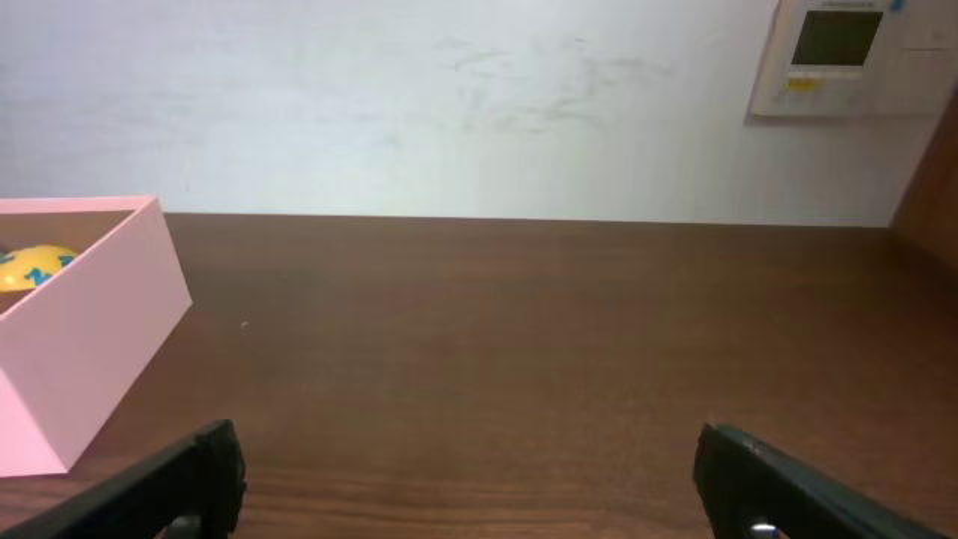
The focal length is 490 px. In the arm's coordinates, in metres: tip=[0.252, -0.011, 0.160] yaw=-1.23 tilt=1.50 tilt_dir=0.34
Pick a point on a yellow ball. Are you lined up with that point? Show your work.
Yellow ball: pixel (32, 264)
Where the gripper would land if lowered straight down: below the picture
Error right in the picture ≈ -0.334 m
Error up in the picture ≈ 0.250 m
Picture right, in the arm's axes = (cos(yaw), sin(yaw)) = (cos(-1.23), sin(-1.23)) = (0.334, -0.942)
Picture up, in the arm's axes = (-sin(yaw), cos(yaw)) = (0.942, 0.334)
Move = error right * picture right + error up * picture up = -0.334 * (0.334, -0.942) + 0.250 * (0.942, 0.334) = (0.124, 0.398) m
New position = tip + move = (0.252, -0.011) + (0.124, 0.398) = (0.376, 0.387) m
Distance to move = sqrt(0.124^2 + 0.398^2) = 0.417 m
Lined up (within 0.02 m)? 0.417 >= 0.02, so no
